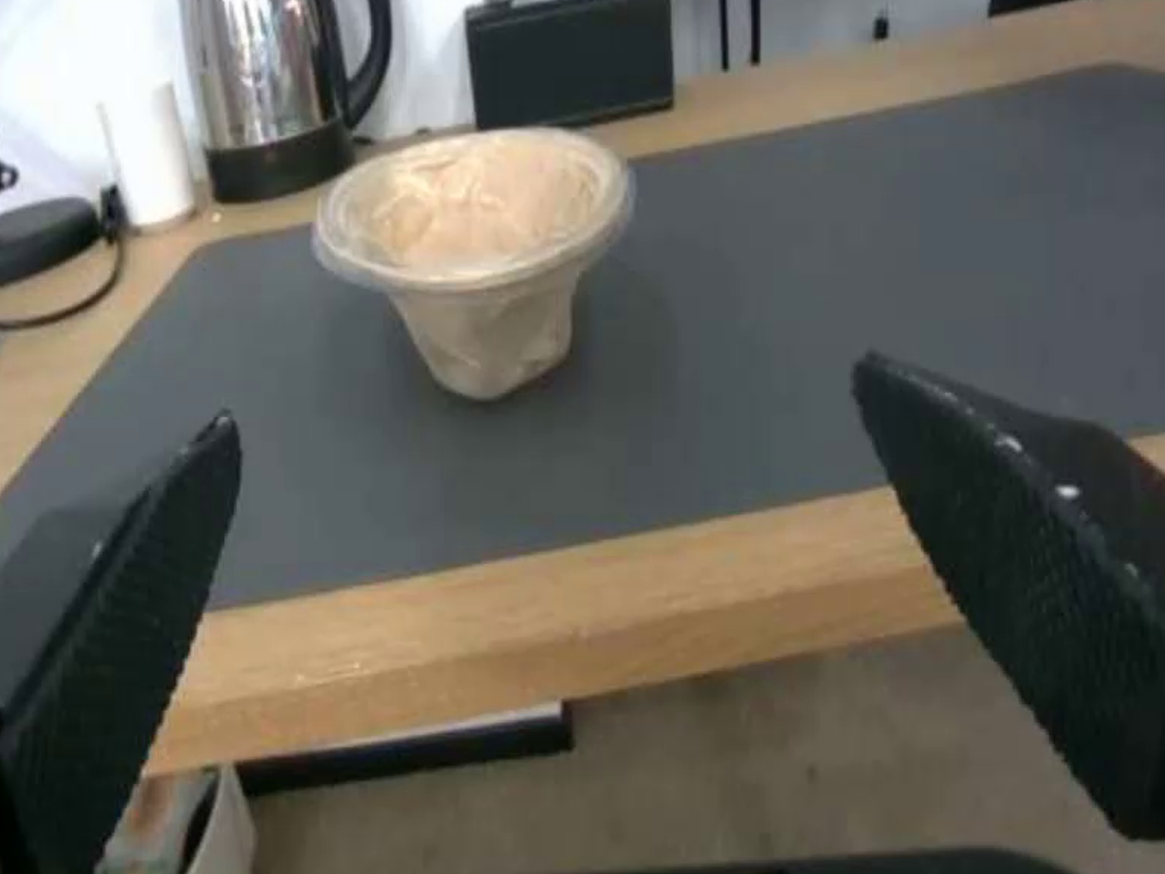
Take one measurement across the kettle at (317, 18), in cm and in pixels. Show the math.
True span: about 20.2 cm
Edge pixels: (184, 35), (390, 10)
Apparent span = sqrt((390 - 184)^2 + (35 - 10)^2) = 208 px
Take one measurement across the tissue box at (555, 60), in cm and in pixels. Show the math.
True span: about 19.9 cm
Edge pixels: (470, 77), (670, 38)
Apparent span = sqrt((670 - 470)^2 + (77 - 38)^2) = 204 px
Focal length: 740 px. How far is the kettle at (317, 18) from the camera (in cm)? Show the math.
Depth = focal length * true span / apparent span = 740 * 20.2 / 208 = 71.9 cm
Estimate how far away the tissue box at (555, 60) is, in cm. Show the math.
Depth = focal length * true span / apparent span = 740 * 19.9 / 204 = 72.2 cm
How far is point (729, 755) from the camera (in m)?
1.209
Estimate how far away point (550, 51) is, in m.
0.721
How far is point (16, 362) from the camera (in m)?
0.503
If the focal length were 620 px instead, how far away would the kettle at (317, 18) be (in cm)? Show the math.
Depth = focal length * true span / apparent span = 620 * 20.2 / 208 = 60.2 cm
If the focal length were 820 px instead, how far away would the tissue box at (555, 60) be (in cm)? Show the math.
Depth = focal length * true span / apparent span = 820 * 19.9 / 204 = 80.0 cm
